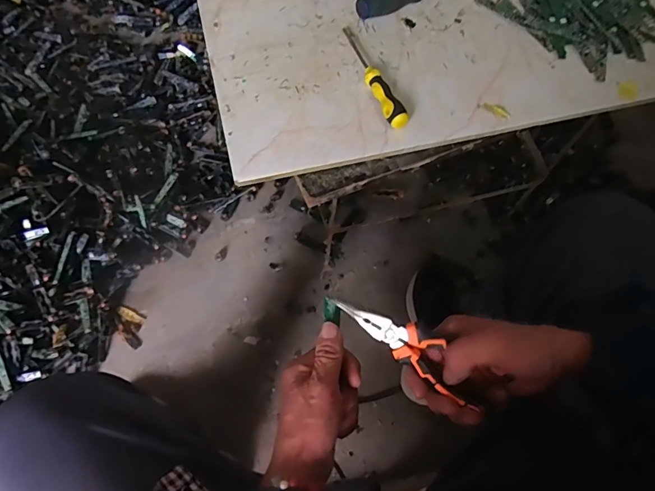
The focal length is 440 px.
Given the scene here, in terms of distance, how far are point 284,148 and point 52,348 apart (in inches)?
23.09

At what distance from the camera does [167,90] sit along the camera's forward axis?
38.93 inches

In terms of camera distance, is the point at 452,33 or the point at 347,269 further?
the point at 347,269

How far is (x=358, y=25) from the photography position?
0.538 meters

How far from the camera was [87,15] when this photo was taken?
1.086 metres

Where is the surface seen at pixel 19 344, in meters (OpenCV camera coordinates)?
(-0.523, 0.169, 0.745)

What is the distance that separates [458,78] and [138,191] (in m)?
0.652

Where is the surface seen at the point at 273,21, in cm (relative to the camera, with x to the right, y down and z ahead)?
(-6.6, -27.6, 53.9)

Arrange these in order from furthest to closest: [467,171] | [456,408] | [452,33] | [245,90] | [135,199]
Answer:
[467,171] > [135,199] > [452,33] > [245,90] > [456,408]

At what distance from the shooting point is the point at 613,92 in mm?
509

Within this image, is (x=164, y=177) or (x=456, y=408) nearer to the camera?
(x=456, y=408)

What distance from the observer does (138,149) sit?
0.913 m

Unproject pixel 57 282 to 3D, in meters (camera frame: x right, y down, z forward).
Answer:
(-0.474, 0.065, 0.771)

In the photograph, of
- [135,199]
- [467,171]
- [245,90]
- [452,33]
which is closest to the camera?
[245,90]

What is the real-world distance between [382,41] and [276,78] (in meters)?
0.141

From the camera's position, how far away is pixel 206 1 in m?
0.542

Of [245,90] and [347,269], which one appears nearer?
[245,90]

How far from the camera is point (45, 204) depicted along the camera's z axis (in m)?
0.782

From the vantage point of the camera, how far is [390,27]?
0.540 metres

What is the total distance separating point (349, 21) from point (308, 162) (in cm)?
21.0

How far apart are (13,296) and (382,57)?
0.705 meters

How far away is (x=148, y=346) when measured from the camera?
0.804 m

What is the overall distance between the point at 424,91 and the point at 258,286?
50.4 centimetres
